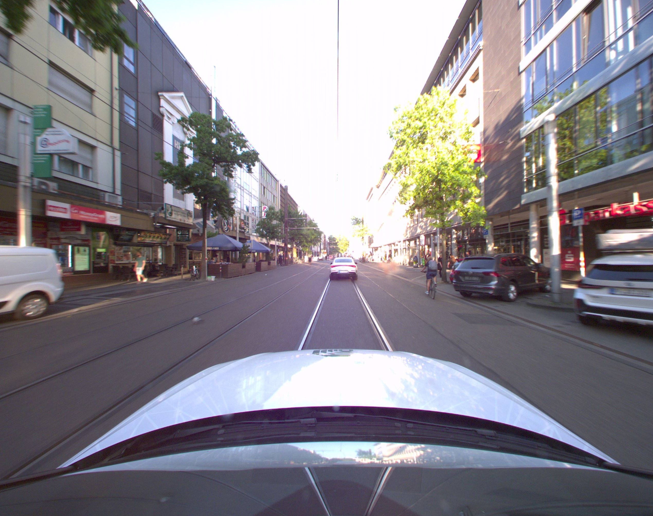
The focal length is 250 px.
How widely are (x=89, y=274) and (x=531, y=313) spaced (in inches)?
762

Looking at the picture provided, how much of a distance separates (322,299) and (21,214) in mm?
11019

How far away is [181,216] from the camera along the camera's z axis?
669 inches

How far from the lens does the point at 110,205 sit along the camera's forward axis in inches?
535

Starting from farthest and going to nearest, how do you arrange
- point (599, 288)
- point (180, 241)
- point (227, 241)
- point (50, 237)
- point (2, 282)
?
1. point (227, 241)
2. point (180, 241)
3. point (50, 237)
4. point (2, 282)
5. point (599, 288)

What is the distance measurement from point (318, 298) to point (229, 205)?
11401 millimetres

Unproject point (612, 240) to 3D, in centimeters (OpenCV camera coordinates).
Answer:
(636, -38, 546)

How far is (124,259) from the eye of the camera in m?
15.4

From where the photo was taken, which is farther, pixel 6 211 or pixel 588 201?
pixel 588 201

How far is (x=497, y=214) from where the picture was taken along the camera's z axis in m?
16.1

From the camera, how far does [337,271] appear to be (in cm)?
1522

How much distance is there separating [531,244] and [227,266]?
60.4 feet

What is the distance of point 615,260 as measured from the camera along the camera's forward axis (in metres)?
5.04

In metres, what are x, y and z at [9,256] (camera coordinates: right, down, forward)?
(-7.64, -0.03, 6.11)

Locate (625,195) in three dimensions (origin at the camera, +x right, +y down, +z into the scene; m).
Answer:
(11.54, -2.39, 9.43)

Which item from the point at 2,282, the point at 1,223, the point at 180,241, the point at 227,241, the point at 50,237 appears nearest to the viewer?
the point at 2,282

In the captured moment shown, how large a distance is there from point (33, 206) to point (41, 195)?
1.01m

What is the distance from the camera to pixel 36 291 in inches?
260

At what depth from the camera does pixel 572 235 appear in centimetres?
1367

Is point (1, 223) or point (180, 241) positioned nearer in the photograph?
point (1, 223)

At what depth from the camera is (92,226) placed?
43.6 ft

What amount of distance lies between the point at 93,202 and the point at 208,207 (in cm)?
724
